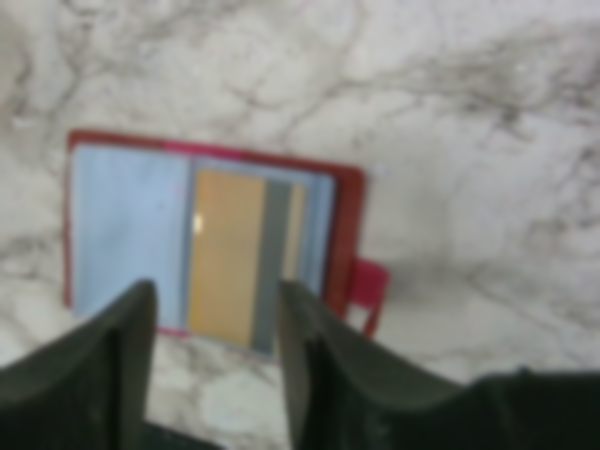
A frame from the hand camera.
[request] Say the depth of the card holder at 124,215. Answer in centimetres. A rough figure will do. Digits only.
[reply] 24
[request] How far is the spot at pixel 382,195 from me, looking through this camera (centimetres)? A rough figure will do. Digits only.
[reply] 22
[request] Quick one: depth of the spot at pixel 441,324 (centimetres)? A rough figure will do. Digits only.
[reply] 22
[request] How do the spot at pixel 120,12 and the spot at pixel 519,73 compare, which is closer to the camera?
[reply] spot at pixel 519,73
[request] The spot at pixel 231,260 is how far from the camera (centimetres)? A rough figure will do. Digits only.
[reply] 24
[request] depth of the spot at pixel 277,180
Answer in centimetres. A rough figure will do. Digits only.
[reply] 22
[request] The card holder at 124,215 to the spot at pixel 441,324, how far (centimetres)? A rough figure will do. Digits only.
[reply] 16
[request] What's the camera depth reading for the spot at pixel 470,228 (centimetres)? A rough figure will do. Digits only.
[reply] 21
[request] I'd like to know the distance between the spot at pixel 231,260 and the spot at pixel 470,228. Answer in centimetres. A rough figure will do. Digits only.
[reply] 11
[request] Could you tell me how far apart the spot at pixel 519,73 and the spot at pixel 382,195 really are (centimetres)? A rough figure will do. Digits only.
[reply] 7
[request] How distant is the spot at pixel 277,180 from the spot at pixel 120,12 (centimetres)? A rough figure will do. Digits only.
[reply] 12
